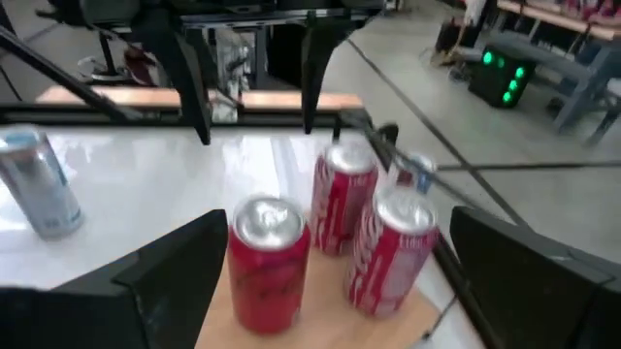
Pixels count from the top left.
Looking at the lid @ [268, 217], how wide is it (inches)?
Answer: 2.0 in
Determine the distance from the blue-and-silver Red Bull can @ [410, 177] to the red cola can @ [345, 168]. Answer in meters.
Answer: 0.118 m
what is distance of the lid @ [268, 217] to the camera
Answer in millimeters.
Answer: 238 mm
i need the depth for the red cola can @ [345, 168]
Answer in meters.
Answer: 0.303 m
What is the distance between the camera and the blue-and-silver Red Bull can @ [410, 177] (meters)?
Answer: 0.379 m
